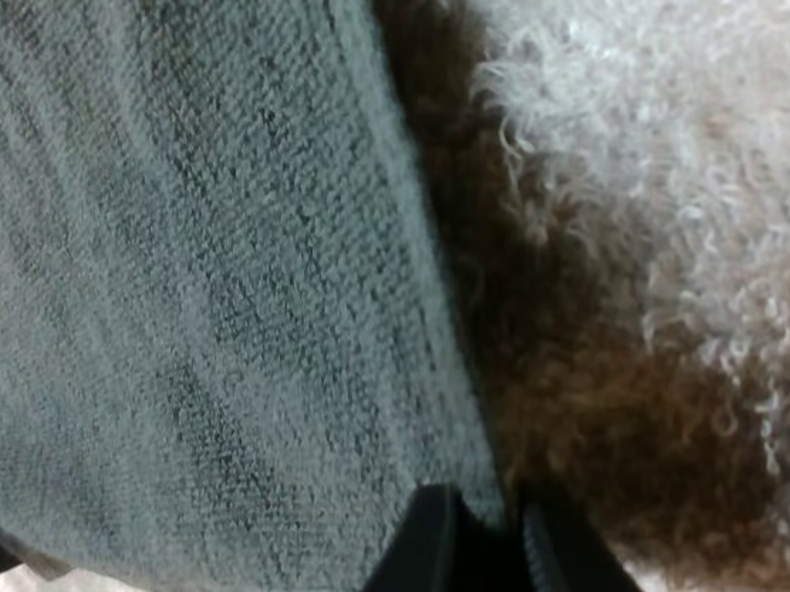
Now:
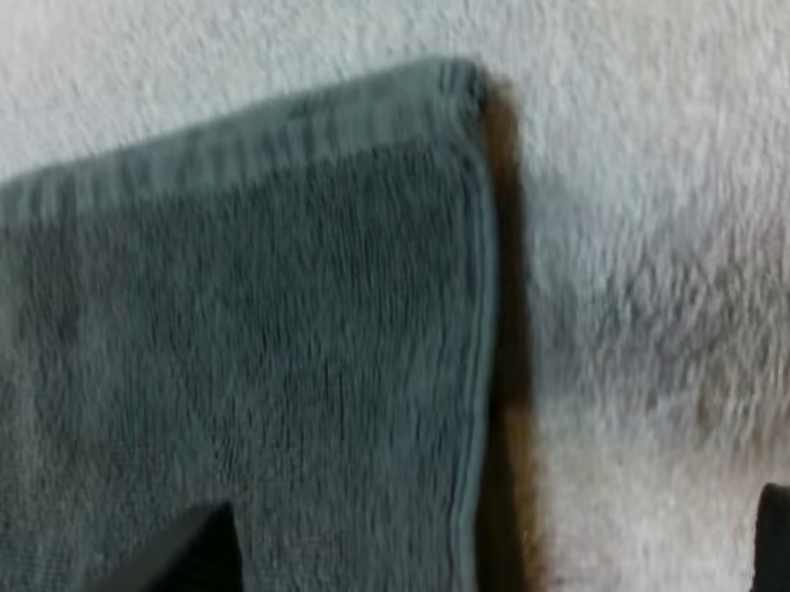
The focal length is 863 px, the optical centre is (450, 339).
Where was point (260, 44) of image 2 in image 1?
out of view
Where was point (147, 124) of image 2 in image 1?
out of view
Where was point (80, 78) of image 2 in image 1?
out of view
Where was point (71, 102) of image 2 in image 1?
out of view
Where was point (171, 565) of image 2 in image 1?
on the gripper
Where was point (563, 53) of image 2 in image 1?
out of view
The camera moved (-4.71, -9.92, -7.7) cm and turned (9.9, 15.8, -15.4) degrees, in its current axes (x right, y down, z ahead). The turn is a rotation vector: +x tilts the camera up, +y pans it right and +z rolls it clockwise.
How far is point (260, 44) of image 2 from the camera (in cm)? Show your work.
Match in image 1: out of view, so can't triangulate
Depth: about 25.3 cm
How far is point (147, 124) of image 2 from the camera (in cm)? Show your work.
Match in image 1: out of view, so can't triangulate
Depth: about 27.8 cm
